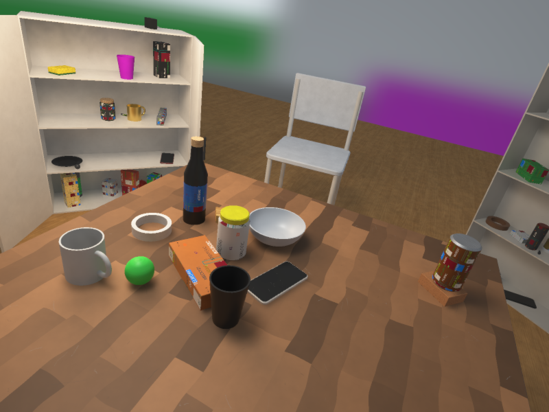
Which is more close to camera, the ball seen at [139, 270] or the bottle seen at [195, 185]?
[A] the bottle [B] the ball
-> B
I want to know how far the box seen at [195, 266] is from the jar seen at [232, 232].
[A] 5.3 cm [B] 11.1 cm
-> B
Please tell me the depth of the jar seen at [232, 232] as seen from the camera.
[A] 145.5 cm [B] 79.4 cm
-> B
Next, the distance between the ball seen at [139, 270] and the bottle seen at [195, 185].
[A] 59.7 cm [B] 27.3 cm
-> B
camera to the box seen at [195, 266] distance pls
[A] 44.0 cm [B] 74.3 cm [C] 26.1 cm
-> B
